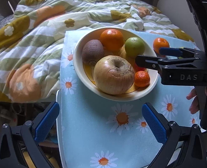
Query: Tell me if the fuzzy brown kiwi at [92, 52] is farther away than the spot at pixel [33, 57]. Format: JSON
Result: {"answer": false}
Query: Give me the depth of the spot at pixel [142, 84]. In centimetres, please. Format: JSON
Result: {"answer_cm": 18.8}
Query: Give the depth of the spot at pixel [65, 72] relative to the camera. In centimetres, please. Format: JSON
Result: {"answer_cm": 20.9}
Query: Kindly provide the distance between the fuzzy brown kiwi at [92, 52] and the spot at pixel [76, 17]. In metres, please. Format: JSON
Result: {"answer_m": 0.504}
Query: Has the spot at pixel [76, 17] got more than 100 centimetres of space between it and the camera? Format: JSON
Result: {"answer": false}
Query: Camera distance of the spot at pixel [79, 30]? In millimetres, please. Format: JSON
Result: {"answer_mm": 272}
